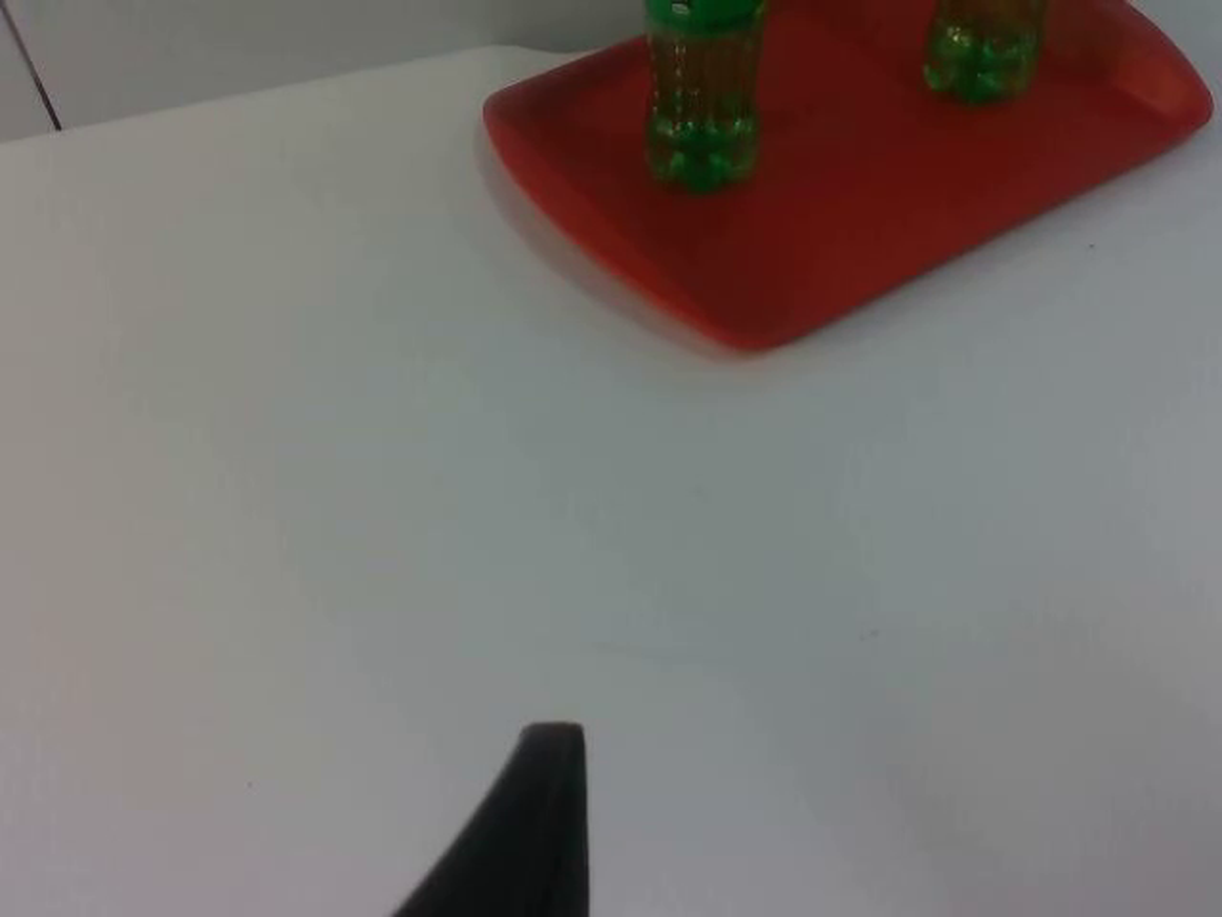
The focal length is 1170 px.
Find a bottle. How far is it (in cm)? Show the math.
Location: (701, 132)
Edges: (652, 96), (753, 96)
Size in pixels = 753 - 652 = 101 px
Actual size ~ 5.2 cm
Depth = focal length * actual size / size in pixels = 1170 * 5.2 / 101 = 60.2 cm
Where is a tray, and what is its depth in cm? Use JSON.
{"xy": [884, 176], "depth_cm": 64.4}
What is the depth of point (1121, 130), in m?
0.669
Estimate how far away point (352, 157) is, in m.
0.671
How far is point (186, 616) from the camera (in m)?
0.473
